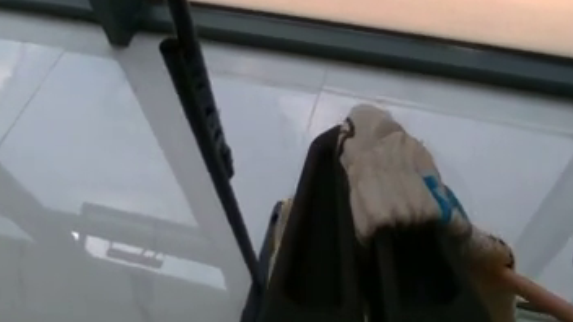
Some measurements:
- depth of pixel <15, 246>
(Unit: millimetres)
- I'd say 1035 millimetres.
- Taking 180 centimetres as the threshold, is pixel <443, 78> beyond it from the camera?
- No.
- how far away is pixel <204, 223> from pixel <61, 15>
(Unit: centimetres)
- It comes to 65.1 centimetres.
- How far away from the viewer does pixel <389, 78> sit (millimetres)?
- 1178 millimetres, roughly.
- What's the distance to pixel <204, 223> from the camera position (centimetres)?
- Roughly 104.8 centimetres.
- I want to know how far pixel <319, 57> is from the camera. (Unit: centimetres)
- 121.0 centimetres, roughly.
